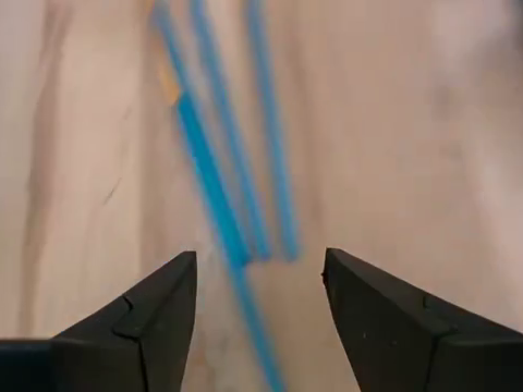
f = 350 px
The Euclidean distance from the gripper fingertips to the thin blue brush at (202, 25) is 12.8 cm.
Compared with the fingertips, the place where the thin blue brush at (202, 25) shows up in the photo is higher.
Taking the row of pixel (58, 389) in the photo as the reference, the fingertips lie above it.
